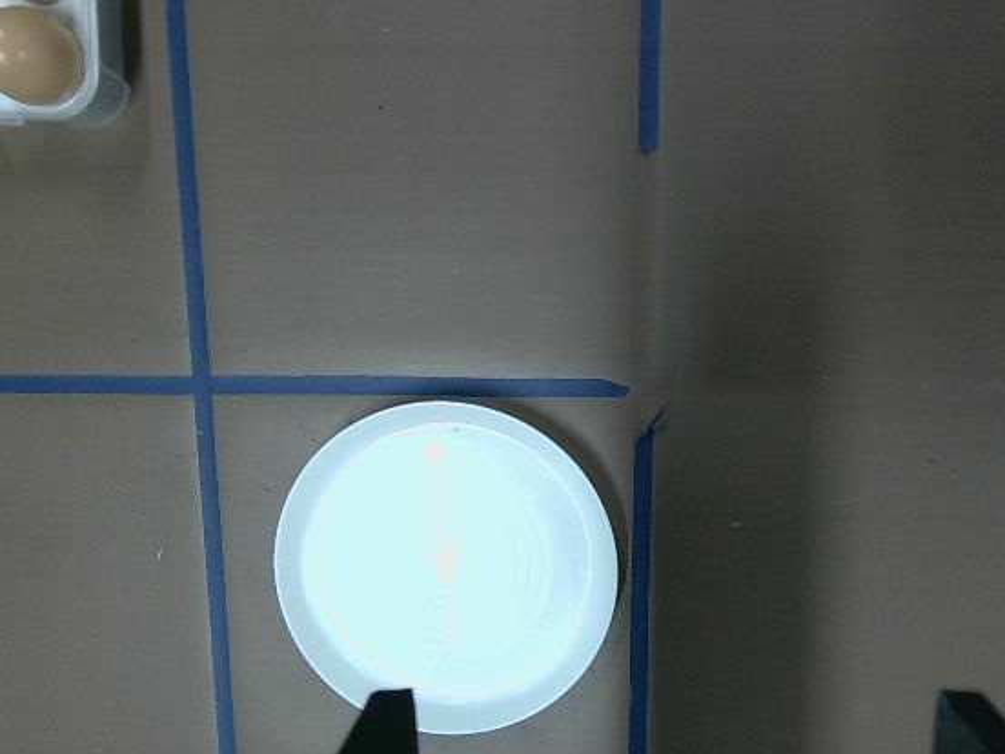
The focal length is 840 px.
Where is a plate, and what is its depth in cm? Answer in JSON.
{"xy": [448, 563], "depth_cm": 45.9}
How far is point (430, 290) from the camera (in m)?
0.44
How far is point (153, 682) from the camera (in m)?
0.48
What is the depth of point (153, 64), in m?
0.42
